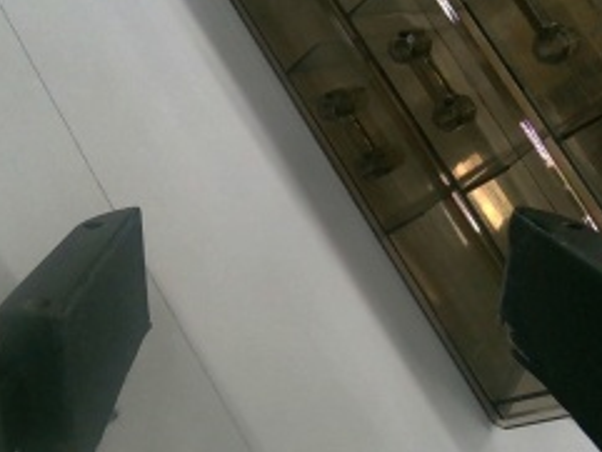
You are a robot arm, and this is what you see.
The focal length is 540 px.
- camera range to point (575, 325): 8 cm
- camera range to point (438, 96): 17 cm
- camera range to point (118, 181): 14 cm
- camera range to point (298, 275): 17 cm
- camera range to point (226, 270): 15 cm
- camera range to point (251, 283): 16 cm
